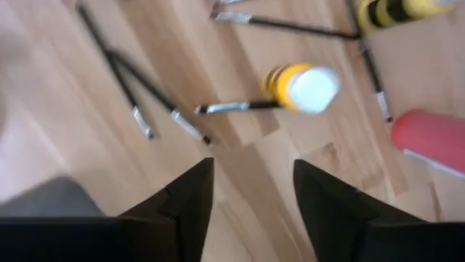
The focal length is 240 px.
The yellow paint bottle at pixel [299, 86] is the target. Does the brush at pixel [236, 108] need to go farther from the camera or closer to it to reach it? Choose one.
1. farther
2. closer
2
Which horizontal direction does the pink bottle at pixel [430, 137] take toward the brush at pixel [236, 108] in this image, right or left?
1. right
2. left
2
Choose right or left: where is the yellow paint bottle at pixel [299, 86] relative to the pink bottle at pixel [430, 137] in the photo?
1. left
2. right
1
